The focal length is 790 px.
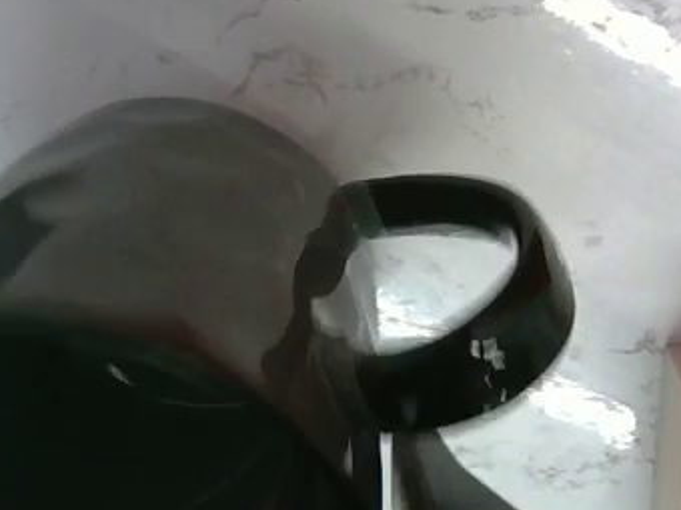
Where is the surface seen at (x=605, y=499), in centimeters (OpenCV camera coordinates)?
(7.1, 6.6, 20.4)

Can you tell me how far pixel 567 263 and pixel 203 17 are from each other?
0.316 ft

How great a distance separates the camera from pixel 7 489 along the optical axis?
146 millimetres

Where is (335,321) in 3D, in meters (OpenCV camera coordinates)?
(-0.001, 0.011, 0.124)

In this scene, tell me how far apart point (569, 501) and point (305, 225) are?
11.6 centimetres

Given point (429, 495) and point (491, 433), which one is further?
point (491, 433)

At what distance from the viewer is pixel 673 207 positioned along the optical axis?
0.558 feet

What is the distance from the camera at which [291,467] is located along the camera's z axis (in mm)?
105

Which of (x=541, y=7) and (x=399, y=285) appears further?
(x=399, y=285)

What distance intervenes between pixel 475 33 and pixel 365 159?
0.035m

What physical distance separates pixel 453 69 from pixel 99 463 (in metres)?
0.109

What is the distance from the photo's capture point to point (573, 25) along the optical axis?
15.8 centimetres

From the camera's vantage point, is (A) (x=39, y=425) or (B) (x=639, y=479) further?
(B) (x=639, y=479)

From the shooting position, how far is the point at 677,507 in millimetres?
176

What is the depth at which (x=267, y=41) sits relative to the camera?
16.8 centimetres

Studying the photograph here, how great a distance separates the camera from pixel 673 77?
16.0cm

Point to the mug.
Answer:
[69,349]

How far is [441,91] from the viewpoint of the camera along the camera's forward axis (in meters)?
0.167
